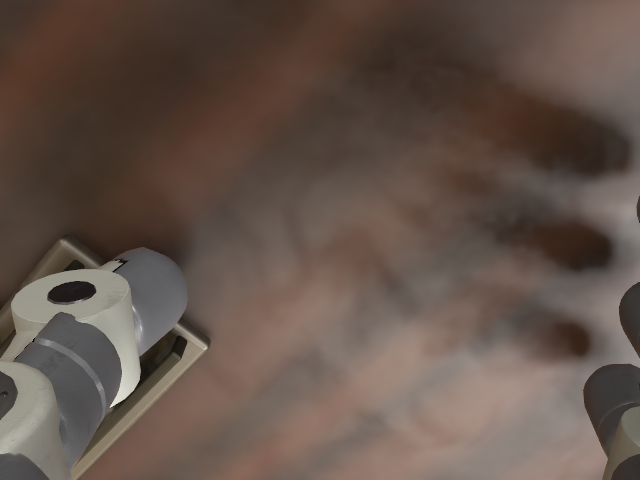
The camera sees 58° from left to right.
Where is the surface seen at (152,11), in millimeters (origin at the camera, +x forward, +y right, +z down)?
(146, -43, -59)

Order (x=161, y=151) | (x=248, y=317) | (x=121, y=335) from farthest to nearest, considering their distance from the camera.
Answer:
(x=248, y=317) → (x=161, y=151) → (x=121, y=335)

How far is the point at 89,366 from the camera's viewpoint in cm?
11.7

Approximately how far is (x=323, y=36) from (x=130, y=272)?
0.079 m

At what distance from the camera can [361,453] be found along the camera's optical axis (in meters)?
0.203

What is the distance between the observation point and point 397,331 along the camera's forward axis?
18.4cm

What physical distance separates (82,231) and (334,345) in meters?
0.085

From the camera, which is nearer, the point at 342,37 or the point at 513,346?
the point at 342,37

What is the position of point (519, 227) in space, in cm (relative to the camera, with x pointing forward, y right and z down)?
(16.9, 5.9, -0.4)

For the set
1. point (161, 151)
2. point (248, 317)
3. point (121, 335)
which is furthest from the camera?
point (248, 317)

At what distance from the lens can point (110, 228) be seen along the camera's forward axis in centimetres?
17.0

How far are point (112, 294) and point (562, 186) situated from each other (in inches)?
4.93

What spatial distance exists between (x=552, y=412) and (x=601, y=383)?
35 millimetres

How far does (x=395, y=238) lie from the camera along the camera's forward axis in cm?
17.1

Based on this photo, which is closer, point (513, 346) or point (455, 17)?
point (455, 17)

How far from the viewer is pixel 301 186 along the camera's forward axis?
0.165 metres

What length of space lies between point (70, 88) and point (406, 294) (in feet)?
0.371

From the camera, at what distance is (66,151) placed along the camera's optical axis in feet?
0.528

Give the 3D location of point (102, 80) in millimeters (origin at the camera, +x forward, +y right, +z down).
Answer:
(153, -58, -43)

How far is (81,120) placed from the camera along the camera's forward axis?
0.157 m

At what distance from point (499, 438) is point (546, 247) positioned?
0.073m

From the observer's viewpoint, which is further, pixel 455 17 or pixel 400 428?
pixel 400 428

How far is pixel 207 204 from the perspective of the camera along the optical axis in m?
0.167
